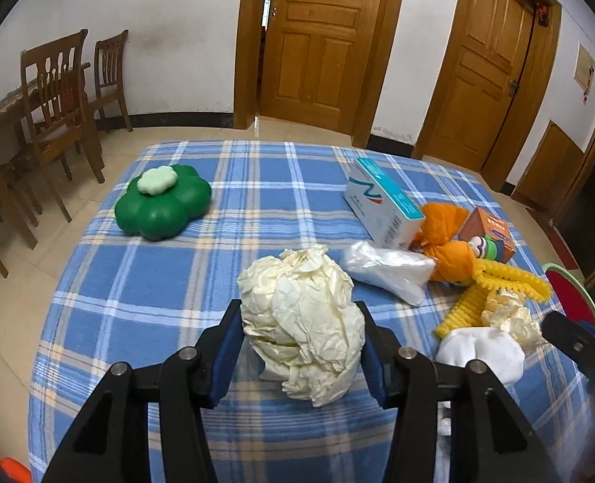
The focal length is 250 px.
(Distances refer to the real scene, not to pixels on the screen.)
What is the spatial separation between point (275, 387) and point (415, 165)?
1.191ft

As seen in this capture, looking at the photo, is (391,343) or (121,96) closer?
(391,343)

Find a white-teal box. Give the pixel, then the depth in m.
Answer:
[384,205], 0.191 m

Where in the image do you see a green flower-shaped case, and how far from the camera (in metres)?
(162,202), 0.184 metres

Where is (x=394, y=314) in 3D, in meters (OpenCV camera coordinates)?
(0.071, 0.054, 0.167)

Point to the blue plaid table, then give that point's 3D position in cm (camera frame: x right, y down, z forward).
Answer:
(150,298), at (-10.5, 4.0, 15.3)

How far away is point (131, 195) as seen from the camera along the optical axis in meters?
0.184

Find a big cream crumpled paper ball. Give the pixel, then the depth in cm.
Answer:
(304, 322), 8.3 cm

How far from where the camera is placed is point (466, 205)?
29.0cm

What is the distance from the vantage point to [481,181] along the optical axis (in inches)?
68.04

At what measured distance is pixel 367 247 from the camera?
16.7cm

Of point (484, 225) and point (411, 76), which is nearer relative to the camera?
point (484, 225)

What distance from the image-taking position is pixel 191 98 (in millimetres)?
1521

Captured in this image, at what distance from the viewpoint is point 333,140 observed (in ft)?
5.558

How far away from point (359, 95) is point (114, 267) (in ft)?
6.162

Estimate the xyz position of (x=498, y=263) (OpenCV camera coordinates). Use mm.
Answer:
(150, 16, 140)

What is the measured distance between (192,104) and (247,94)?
44.5 cm

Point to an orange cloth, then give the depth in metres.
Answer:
(444, 237), 0.163 metres

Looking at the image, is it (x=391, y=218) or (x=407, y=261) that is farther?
(x=391, y=218)

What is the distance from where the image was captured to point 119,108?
4.973ft

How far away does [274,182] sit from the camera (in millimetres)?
262

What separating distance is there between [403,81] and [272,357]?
175.1 cm
